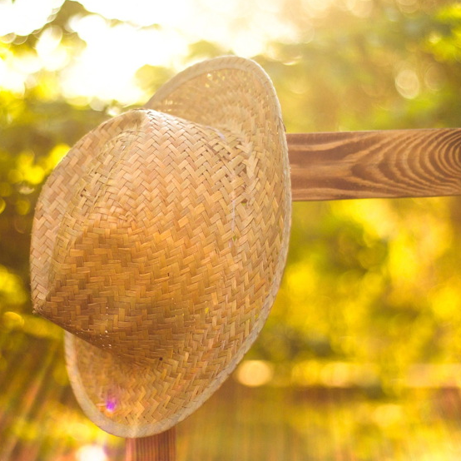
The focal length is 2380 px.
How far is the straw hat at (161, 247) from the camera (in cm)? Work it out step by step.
Endpoints: (171, 78), (169, 429)
Physical span ≈ 35.2 cm
Span in the image = sqrt((171 - 169)^2 + (429 - 78)^2) = 351 px
Distance from the camera = focal length * physical span / span in the image = 2380 * 35.2 / 351 = 238.7 cm
